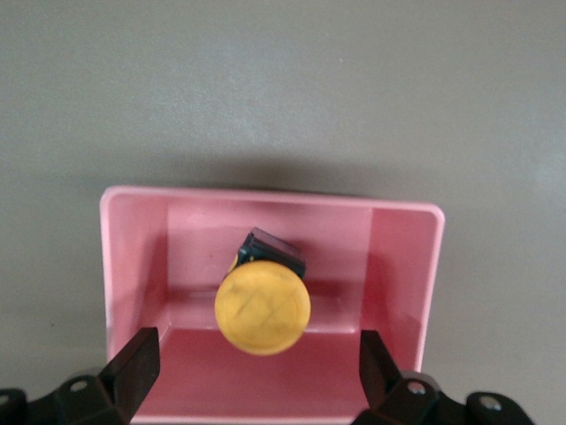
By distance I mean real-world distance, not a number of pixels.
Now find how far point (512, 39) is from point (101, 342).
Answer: ~31.5 cm.
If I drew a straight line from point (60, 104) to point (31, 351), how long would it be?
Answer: ~15.5 cm.
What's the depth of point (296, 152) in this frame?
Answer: ~20.5 cm.
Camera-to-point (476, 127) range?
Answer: ~21.1 cm.
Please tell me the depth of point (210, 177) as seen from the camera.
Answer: ~20.3 cm.
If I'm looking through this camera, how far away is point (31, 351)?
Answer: ~21.5 cm.
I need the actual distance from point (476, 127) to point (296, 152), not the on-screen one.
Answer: ~11.3 cm.
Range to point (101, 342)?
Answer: ~21.7 cm.
